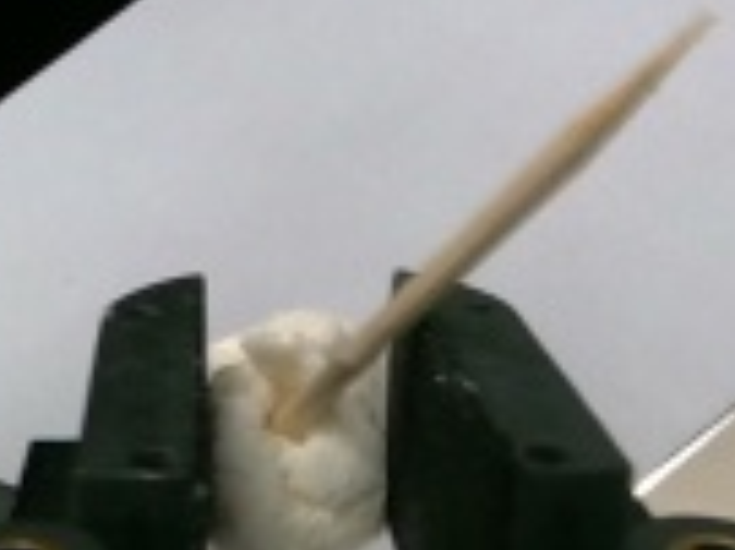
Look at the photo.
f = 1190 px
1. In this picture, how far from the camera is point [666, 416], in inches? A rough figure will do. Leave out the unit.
9
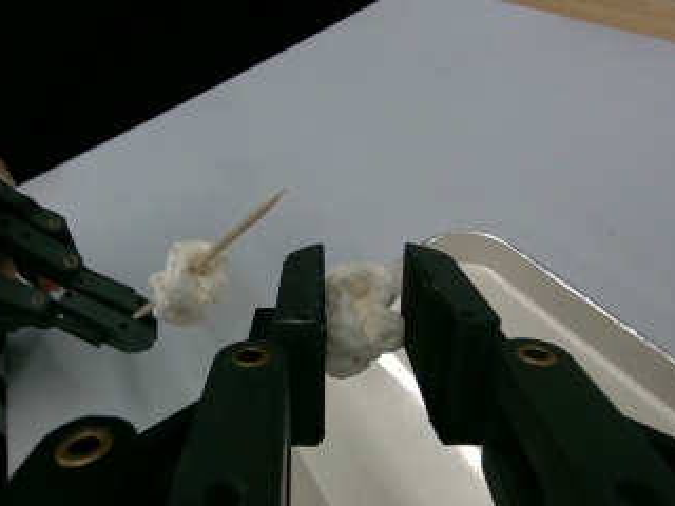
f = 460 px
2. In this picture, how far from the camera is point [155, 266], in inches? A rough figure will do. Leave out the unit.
12
